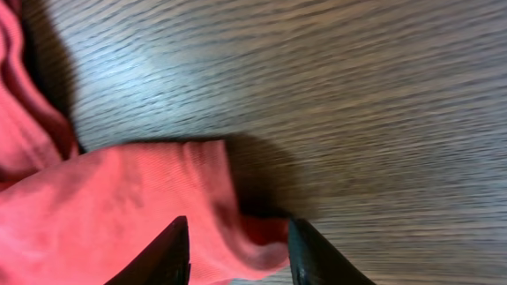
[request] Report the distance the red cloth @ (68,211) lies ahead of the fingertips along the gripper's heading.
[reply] 3.8 centimetres.
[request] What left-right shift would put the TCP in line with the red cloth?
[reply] Left 8.8 centimetres.
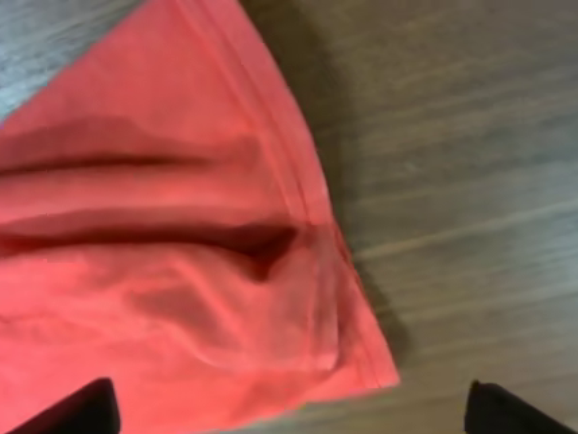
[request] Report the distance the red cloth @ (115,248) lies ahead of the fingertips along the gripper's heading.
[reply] 6.5 centimetres.
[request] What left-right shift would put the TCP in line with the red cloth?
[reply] Left 6.5 centimetres.
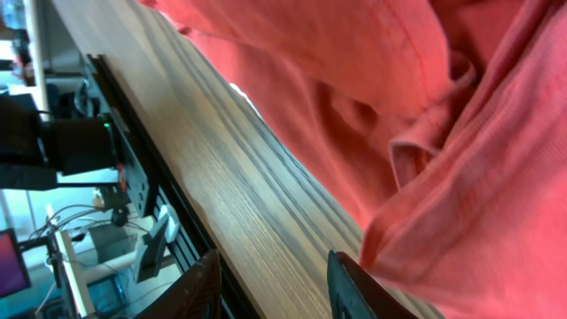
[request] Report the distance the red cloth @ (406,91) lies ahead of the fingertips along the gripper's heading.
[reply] 2.3 centimetres.
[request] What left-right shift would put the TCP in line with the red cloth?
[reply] Right 4.1 centimetres.
